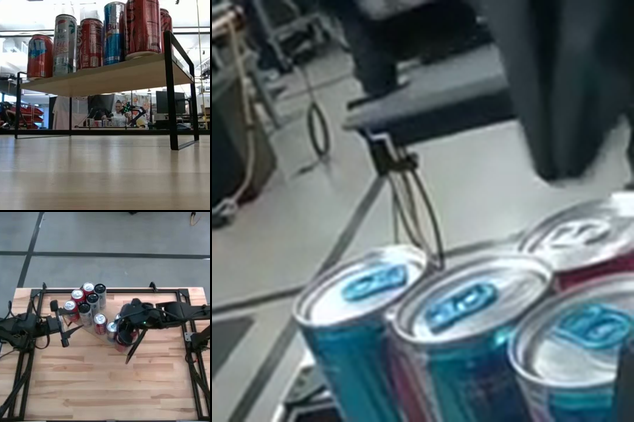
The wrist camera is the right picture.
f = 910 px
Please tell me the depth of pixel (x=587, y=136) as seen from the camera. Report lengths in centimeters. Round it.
23 cm
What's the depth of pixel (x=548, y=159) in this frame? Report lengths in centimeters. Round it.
23 cm
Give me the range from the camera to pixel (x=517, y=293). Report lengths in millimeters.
275 mm
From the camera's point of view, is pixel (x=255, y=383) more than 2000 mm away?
yes
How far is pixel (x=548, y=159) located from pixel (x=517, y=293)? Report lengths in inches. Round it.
2 in
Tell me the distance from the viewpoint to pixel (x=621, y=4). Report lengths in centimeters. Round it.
23 cm
